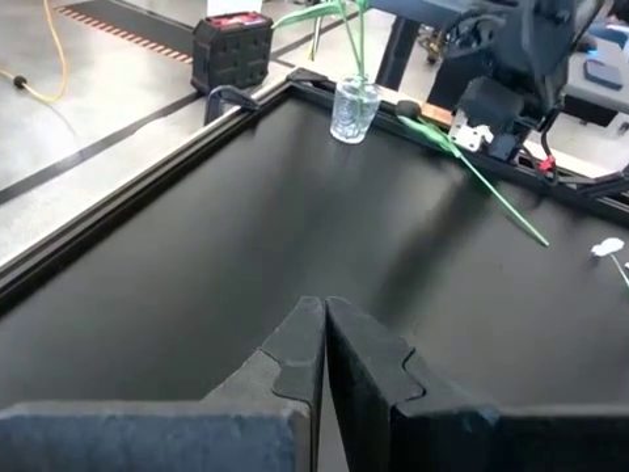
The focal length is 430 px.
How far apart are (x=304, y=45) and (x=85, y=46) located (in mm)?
1570

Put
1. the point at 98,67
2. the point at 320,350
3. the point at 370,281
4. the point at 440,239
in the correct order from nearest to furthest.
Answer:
the point at 320,350
the point at 370,281
the point at 440,239
the point at 98,67

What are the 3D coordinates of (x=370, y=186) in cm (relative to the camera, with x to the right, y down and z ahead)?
(7.4, -6.6, 58.2)

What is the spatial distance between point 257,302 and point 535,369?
0.271 m

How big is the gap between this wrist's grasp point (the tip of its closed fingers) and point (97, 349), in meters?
0.287

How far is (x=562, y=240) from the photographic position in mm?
586

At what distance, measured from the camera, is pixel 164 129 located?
2059 mm

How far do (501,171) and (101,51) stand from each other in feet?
8.764

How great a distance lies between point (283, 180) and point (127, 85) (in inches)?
84.71

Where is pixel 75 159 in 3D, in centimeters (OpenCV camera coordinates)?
(-103.1, -33.0, 175.8)

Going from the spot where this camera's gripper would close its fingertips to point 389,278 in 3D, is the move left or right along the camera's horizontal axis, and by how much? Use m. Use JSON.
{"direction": "right", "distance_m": 0.077}

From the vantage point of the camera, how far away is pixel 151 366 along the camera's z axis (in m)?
0.326

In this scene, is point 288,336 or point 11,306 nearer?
point 288,336

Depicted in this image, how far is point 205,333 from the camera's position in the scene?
35.9 centimetres

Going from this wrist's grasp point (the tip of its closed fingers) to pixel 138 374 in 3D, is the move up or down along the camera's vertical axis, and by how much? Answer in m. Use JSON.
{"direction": "down", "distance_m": 0.087}

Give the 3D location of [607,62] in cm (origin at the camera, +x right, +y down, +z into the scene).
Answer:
(69.9, -41.6, 105.9)

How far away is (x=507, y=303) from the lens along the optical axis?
0.473 meters

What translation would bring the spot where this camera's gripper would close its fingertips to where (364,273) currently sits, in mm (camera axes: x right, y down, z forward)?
(50, 20, 349)

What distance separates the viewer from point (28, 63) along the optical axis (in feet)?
7.395

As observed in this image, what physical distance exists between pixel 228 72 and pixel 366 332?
99.49 inches

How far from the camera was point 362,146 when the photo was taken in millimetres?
661

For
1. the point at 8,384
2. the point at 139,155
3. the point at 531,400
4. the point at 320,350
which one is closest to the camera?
the point at 320,350

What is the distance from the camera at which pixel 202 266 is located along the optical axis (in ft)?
1.358

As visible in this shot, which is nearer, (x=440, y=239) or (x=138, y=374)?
(x=138, y=374)

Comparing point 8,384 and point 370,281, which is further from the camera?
point 370,281

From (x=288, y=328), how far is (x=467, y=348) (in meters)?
0.372

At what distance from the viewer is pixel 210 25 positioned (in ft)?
7.080
